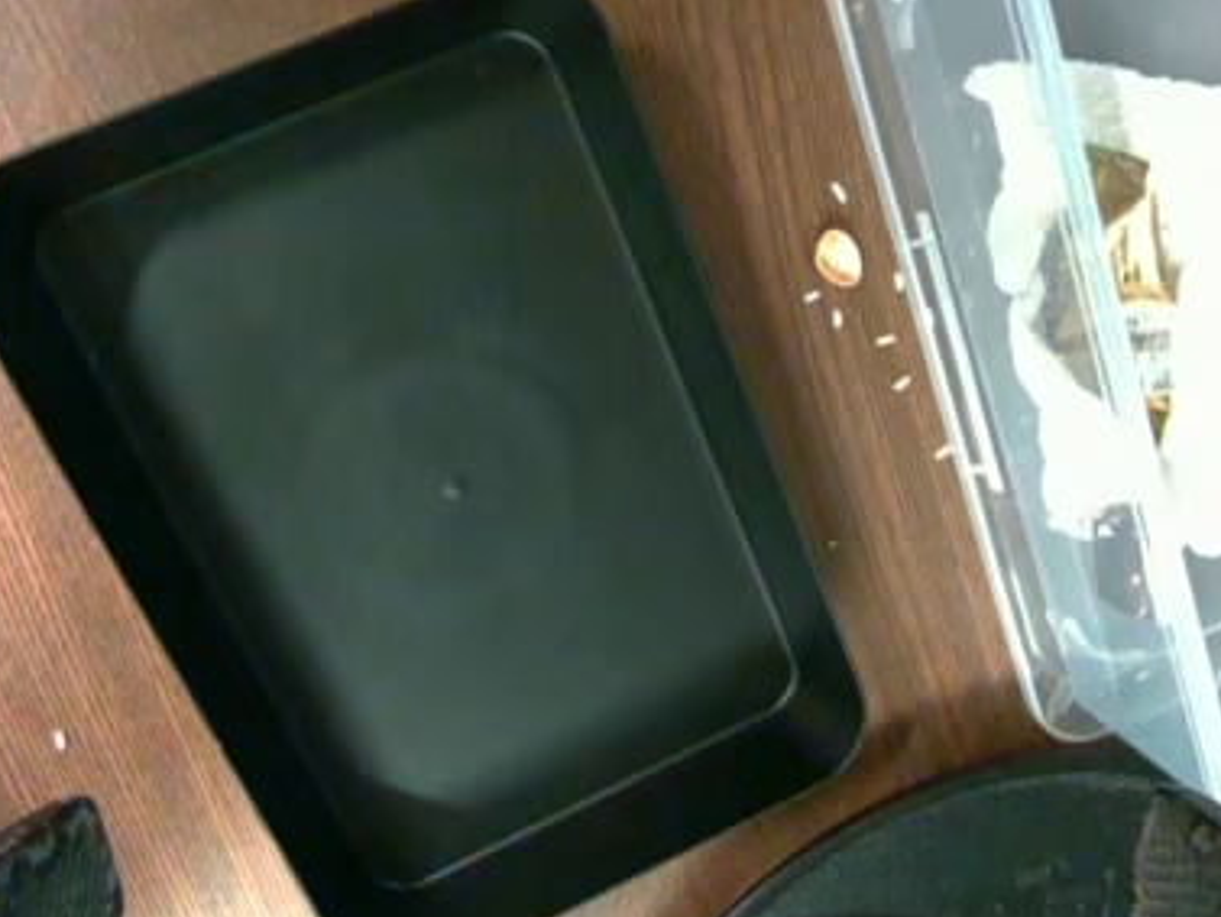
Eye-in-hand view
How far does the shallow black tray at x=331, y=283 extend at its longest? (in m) 0.282 m
